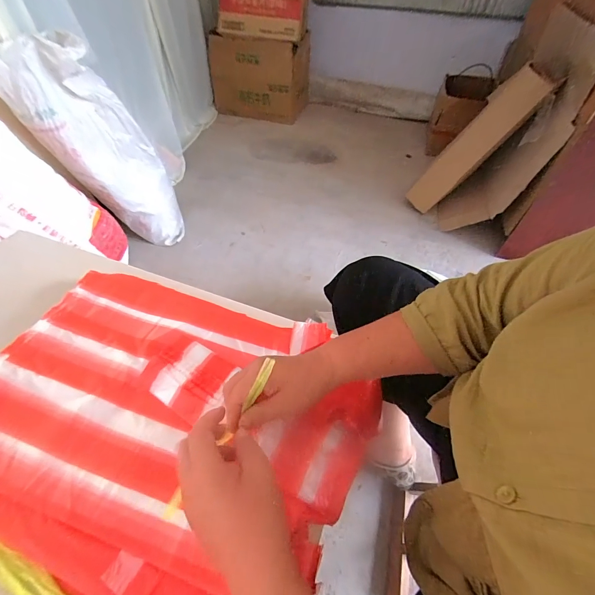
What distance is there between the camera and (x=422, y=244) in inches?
52.52

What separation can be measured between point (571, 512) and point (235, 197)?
5.108 ft

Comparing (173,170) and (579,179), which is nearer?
(579,179)

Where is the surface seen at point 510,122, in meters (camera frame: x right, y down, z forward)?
(0.772, -0.637, 1.164)

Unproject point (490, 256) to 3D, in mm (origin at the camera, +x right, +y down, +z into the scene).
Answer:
(764, -164, 1277)

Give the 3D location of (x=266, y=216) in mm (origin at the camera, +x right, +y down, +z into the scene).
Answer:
(-142, -372, 1439)

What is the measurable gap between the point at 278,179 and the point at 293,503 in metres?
1.62

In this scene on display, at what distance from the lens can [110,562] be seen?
32.5cm

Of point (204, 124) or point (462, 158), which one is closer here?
point (462, 158)

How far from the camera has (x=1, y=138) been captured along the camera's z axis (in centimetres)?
75.4

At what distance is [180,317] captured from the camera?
1.705 ft

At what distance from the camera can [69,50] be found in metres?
0.76

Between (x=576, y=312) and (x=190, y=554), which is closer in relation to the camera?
(x=576, y=312)

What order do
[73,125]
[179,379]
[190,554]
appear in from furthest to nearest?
[73,125] → [179,379] → [190,554]

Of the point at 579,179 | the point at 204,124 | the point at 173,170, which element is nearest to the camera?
the point at 579,179

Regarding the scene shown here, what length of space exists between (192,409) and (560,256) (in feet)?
1.40

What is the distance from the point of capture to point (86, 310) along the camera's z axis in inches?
19.95

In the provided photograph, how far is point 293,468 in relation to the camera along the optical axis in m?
0.38

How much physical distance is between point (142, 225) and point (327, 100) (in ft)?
5.40

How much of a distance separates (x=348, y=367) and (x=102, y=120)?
1.10m

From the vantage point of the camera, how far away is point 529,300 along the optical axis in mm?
317

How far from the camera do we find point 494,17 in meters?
1.75

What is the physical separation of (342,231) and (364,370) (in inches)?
42.45
